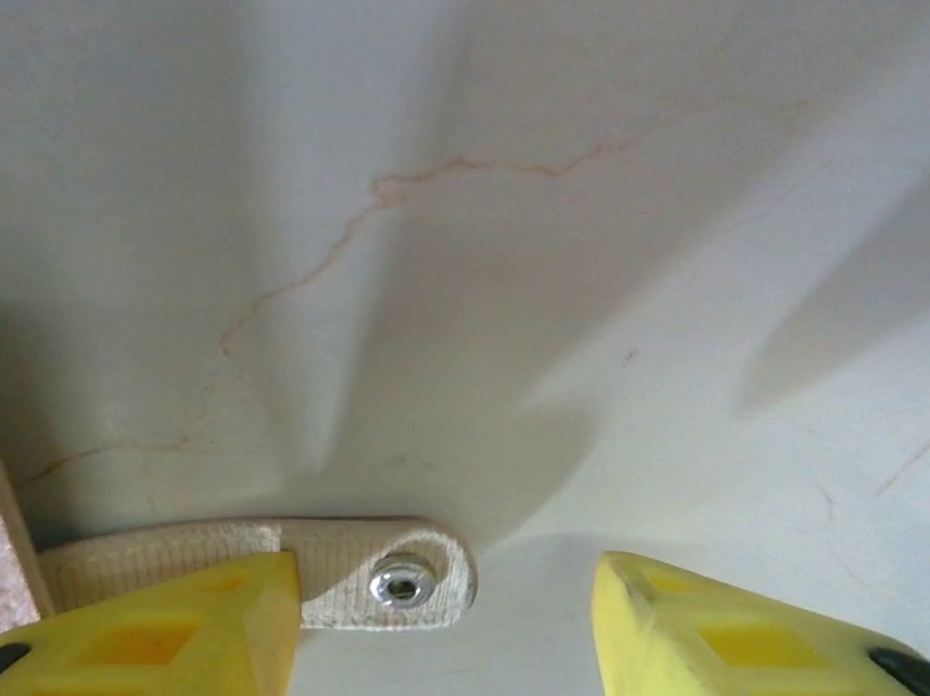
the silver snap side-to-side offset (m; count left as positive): +0.007
